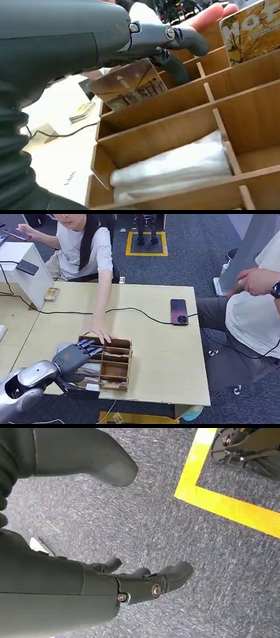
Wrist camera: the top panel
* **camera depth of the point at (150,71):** 13.8 cm.
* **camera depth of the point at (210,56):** 15.5 cm.
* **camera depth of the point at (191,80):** 16.6 cm.
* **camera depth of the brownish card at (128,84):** 14.9 cm.
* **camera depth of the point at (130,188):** 14.2 cm.
